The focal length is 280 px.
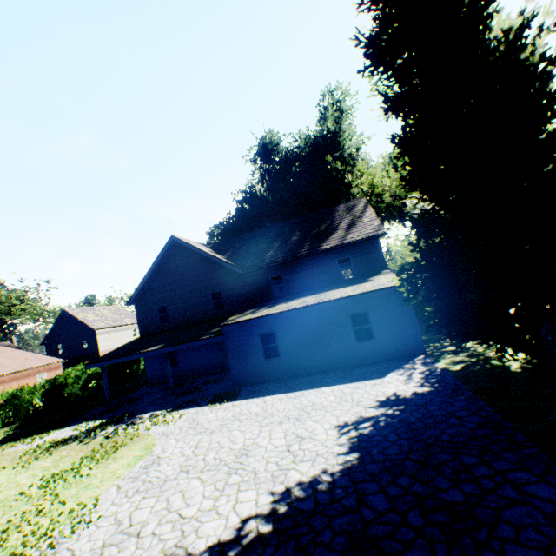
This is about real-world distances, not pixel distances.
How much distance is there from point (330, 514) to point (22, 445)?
16587 mm

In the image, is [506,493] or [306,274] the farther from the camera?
[306,274]

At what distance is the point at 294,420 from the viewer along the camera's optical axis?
8.99m

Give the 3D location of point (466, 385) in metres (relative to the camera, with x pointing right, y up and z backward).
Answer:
(5.88, -3.34, -8.66)

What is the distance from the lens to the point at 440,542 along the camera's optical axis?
384cm

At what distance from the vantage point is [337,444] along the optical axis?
6.98 metres

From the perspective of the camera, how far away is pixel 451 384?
8977 millimetres

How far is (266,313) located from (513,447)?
38.0 ft

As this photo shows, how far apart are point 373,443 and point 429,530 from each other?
2605 millimetres

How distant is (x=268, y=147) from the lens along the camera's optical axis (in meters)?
35.2

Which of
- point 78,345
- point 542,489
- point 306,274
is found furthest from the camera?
point 78,345

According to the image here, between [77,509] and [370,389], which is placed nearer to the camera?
[77,509]

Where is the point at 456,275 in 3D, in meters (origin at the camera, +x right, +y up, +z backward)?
(5.73, 0.07, -8.93)

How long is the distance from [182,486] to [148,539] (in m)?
1.51

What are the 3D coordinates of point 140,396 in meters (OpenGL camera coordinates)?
(-9.28, -7.99, -18.73)

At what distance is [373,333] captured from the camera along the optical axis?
13938 mm

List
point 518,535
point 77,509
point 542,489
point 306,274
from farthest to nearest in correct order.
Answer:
point 306,274
point 77,509
point 542,489
point 518,535

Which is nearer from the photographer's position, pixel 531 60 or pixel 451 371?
pixel 531 60

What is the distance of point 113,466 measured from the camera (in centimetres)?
879

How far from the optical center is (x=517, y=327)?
25.5 feet

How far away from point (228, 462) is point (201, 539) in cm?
246

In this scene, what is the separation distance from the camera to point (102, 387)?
89.5 feet

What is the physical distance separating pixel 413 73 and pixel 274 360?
45.2 feet
